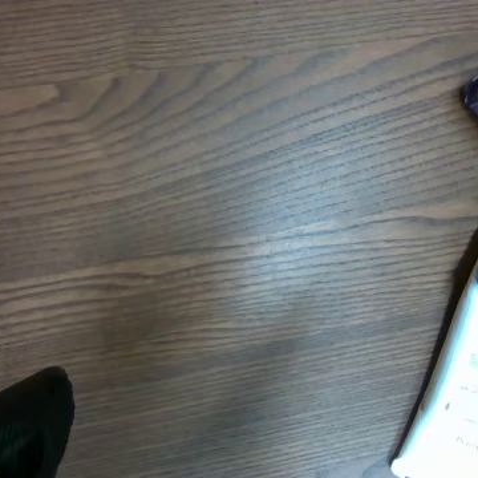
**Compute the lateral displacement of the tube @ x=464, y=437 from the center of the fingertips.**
11.3cm to the right

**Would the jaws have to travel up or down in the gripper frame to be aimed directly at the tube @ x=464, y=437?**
down

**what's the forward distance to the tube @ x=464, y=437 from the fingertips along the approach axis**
12.3cm

